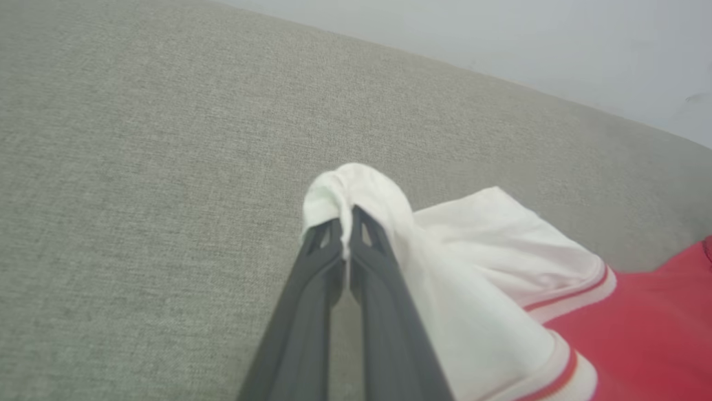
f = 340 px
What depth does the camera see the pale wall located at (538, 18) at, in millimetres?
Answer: around 511 mm
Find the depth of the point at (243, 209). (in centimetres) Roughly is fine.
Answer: around 18 cm
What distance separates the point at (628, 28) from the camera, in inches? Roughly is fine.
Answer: around 21 in
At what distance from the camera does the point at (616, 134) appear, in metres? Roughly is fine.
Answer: around 0.39 m
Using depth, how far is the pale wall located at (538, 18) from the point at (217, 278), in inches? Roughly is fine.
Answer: around 24 in
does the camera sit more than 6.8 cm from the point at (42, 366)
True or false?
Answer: true
